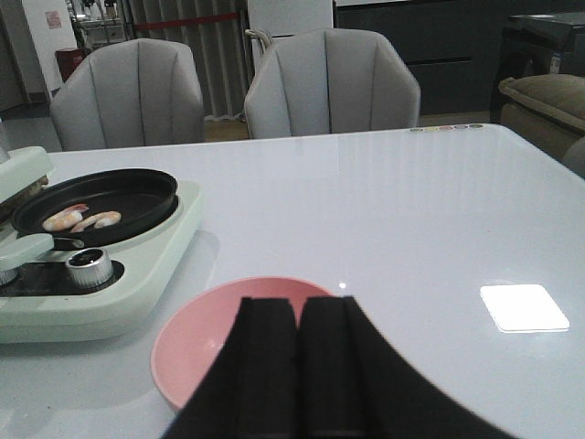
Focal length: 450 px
| depth of pixel (480, 325) (inches) | 14.9 |
| pixel (14, 391) depth from viewpoint (inches) | 13.8 |
| measured depth of pixel (149, 195) (inches) | 21.2 |
| estimated depth of pixel (146, 213) (inches) | 17.7 |
| pixel (85, 166) observed depth (inches) | 32.4 |
